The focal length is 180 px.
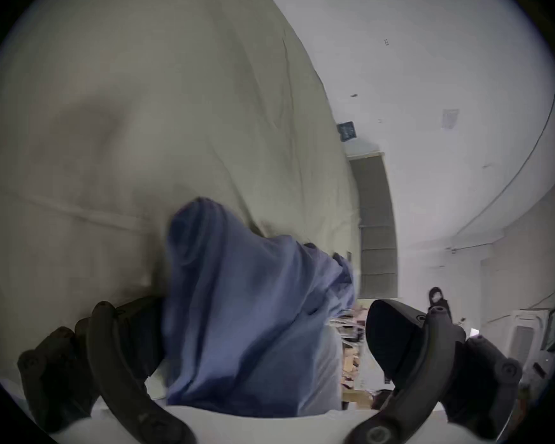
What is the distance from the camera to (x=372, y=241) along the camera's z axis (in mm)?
1106

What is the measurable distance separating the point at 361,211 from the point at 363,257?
1.074 ft

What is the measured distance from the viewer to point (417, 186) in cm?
146.6

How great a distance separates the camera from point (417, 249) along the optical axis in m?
1.56

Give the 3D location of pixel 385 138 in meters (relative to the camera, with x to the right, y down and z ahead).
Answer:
(0.909, -0.695, 1.235)

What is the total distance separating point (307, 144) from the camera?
0.38 meters

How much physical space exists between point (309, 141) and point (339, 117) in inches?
39.17

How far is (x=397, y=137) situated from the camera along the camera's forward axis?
1195 millimetres

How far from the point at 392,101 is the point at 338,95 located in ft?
1.31

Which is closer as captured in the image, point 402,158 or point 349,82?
point 349,82

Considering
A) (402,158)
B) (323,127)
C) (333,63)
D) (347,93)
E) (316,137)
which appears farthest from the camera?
(402,158)

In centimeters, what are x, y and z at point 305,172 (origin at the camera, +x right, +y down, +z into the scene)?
(5.6, -9.7, 34.6)

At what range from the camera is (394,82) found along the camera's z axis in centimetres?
74.8

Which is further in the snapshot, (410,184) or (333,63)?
(410,184)

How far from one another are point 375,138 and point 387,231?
2.559 ft

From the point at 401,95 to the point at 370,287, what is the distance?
131.0 centimetres

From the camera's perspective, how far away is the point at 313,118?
1.557 feet

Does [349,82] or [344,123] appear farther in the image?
[344,123]

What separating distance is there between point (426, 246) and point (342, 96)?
170.5 cm

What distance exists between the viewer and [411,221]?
5.081 feet

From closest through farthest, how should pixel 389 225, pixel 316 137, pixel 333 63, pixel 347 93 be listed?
pixel 316 137, pixel 333 63, pixel 347 93, pixel 389 225

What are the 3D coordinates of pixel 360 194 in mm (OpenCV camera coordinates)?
(616, -204, 1247)

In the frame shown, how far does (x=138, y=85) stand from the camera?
0.06m
